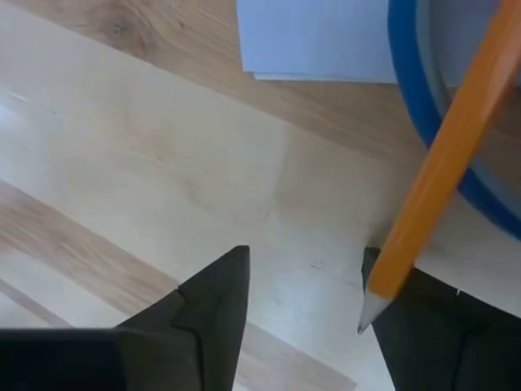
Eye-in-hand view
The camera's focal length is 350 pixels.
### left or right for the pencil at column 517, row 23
I'm going with right.

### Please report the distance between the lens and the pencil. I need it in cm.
Approximately 4.8 centimeters.

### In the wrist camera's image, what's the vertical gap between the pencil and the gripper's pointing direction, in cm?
Jog 6.1 centimeters up.

